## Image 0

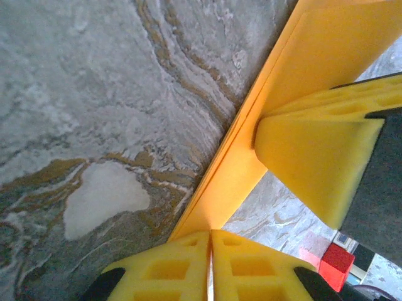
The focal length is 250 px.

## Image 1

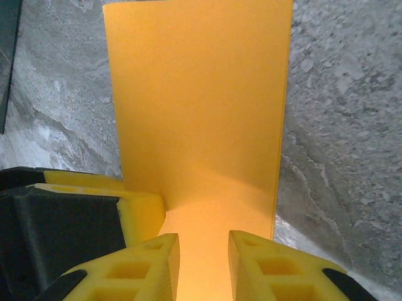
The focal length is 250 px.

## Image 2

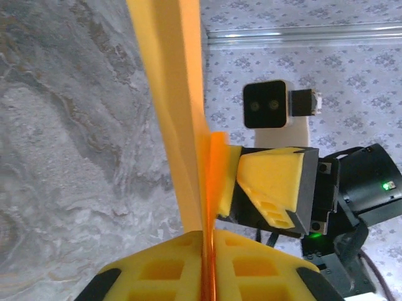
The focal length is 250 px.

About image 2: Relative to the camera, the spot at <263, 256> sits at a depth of seven centimetres.
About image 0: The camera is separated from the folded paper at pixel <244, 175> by ten centimetres.
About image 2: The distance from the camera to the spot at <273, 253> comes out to seven centimetres.
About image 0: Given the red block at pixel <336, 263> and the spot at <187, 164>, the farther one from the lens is the red block at pixel <336, 263>.
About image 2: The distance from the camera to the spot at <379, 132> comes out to sixty-five centimetres.
